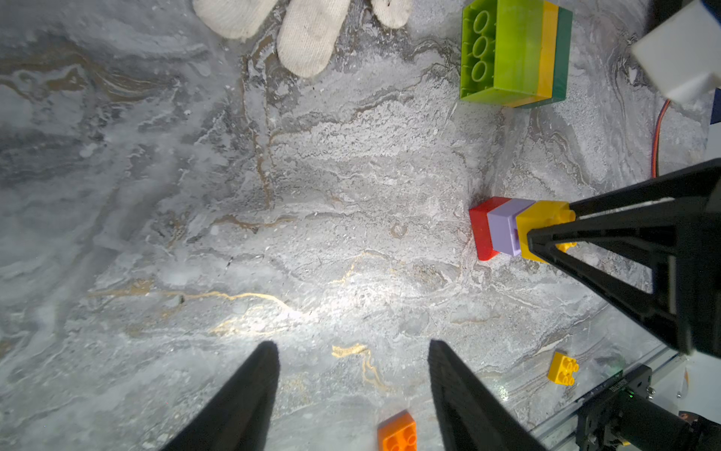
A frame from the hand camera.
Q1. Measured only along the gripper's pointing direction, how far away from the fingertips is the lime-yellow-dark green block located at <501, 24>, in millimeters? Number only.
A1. 151

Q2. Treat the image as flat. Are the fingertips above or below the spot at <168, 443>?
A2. Above.

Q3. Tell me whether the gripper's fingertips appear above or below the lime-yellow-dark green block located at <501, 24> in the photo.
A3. Below.

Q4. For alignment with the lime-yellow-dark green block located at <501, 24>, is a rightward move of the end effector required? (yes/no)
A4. Yes.

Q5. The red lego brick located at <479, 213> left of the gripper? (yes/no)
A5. No.

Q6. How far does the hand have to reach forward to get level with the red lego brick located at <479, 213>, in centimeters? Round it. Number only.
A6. 13

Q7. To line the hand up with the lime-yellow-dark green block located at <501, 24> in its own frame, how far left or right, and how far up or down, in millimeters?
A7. 103 right and 119 up

